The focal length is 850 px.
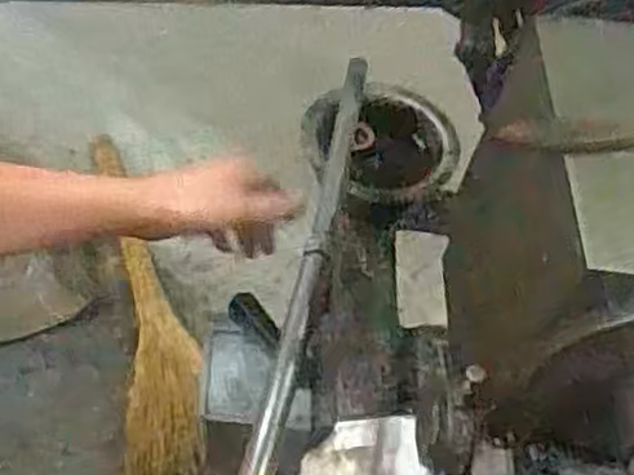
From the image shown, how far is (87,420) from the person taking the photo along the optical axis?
1371 mm

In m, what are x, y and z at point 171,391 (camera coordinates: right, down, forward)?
(-0.241, 0.254, 1.397)

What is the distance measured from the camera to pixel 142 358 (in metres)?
1.432

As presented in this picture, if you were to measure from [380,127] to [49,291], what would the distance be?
0.886 meters

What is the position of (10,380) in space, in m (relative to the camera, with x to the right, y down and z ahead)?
(-0.515, 0.242, 1.393)

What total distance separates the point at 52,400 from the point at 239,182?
0.928 metres

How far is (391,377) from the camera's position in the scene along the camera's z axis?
70.3cm

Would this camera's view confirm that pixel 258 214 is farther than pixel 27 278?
No

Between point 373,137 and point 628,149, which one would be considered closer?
point 628,149

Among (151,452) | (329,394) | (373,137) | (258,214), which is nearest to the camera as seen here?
(258,214)

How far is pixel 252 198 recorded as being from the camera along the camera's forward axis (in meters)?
0.599

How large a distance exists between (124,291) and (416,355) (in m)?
0.894

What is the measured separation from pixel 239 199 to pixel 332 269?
182 millimetres

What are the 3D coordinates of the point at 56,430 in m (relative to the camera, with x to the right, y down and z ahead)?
(-0.424, 0.316, 1.360)

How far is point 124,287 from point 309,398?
0.857m

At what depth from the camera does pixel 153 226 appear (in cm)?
57.3

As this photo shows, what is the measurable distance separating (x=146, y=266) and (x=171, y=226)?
100.9 cm

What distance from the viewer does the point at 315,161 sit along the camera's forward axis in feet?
2.411

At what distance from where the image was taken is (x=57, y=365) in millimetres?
1418

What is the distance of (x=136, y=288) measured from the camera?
4.967 ft

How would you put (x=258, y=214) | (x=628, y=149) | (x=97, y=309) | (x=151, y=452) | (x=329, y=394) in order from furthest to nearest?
1. (x=97, y=309)
2. (x=151, y=452)
3. (x=329, y=394)
4. (x=258, y=214)
5. (x=628, y=149)

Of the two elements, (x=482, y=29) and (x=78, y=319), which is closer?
(x=482, y=29)

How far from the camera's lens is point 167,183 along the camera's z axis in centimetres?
57.8
